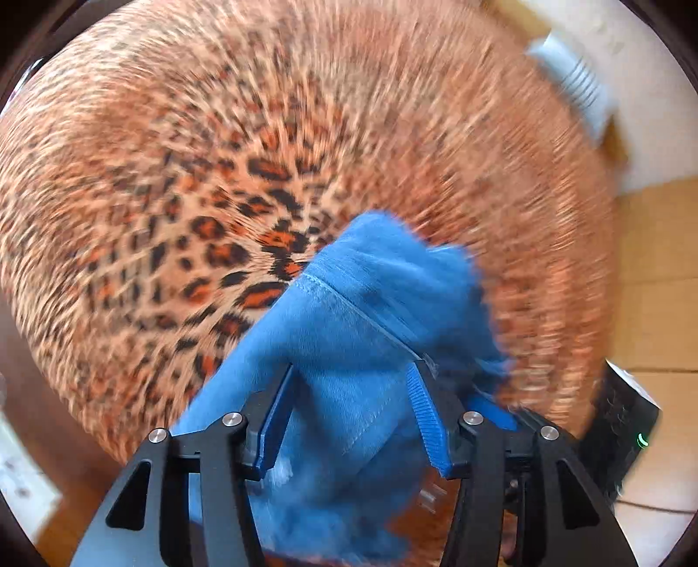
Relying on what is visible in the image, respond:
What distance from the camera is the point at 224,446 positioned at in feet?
0.210

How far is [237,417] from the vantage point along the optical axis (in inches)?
3.04

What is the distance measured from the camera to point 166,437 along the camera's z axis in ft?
0.203

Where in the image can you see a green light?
(642,440)

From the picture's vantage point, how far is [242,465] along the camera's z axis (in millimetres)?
63

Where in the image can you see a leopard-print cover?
[217, 152]
